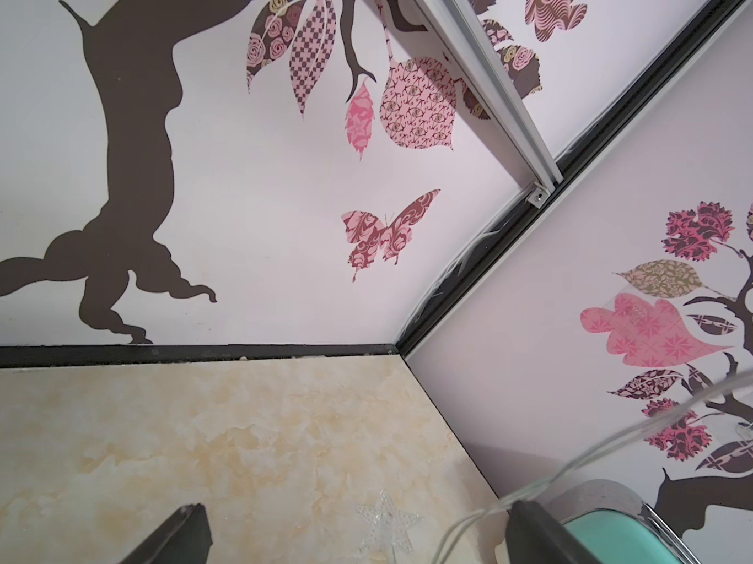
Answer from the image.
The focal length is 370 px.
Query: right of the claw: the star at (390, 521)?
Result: Yes.
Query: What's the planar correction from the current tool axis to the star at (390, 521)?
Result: Right by 4.4 centimetres, down by 33.6 centimetres.
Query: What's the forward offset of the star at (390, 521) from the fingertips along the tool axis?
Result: About 24.3 centimetres.
